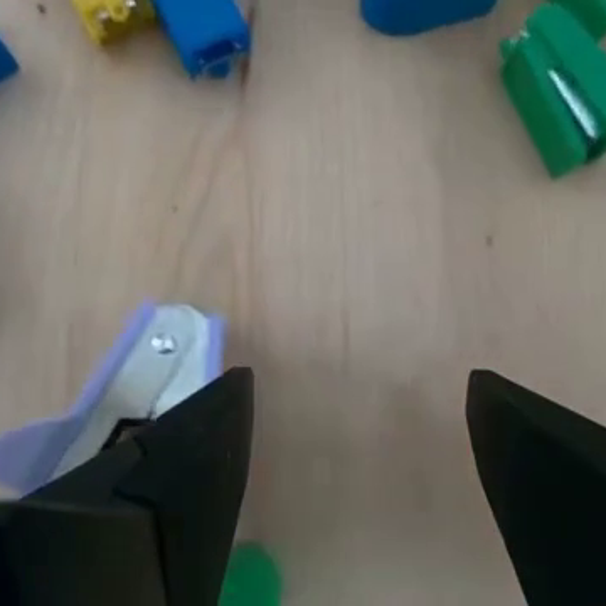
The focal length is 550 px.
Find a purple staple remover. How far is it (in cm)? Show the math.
Position in the image: (162, 361)
Edge pixels: (17, 491), (206, 315)
Size in the image = sqrt((206 - 17)**2 + (491 - 315)**2) = 258 px
True size ~ 5.8 cm
Depth = focal length * true size / size in the image = 550 * 5.8 / 258 = 12.4 cm
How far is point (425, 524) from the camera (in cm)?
12.8
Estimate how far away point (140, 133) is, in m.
0.139
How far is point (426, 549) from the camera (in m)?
0.127
